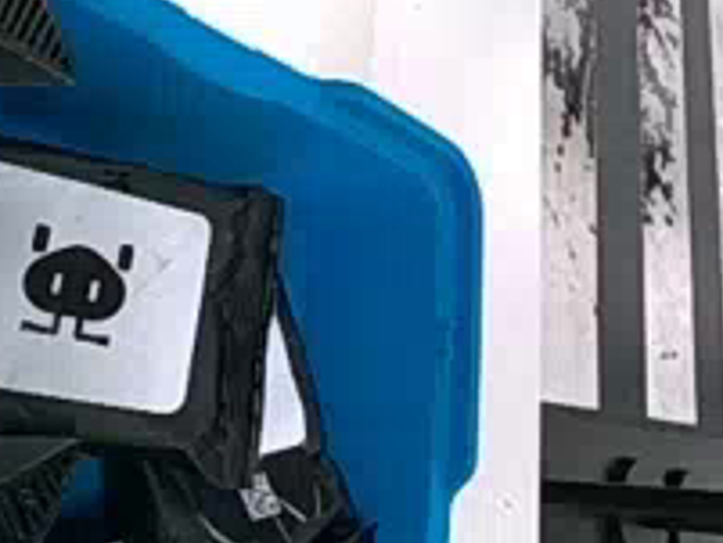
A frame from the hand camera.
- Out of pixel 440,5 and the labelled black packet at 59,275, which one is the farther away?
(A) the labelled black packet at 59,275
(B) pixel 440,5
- (B)
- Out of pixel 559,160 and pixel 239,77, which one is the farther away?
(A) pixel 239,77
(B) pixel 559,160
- (B)
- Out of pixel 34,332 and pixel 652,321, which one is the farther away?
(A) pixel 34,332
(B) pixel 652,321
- (B)
